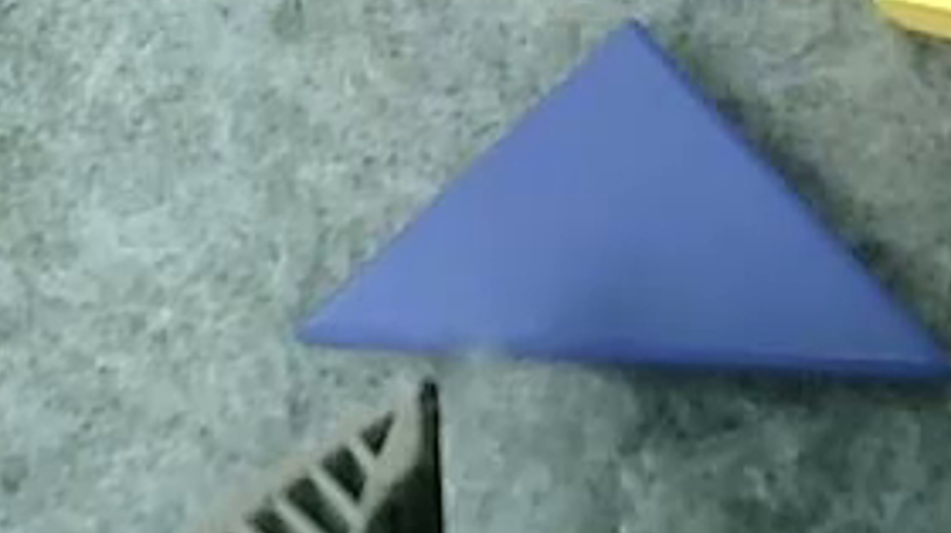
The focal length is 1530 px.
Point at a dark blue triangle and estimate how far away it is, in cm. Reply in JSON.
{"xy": [619, 235], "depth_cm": 14.8}
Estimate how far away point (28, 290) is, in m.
0.18
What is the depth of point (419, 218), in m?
0.16
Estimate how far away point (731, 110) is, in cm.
16.0
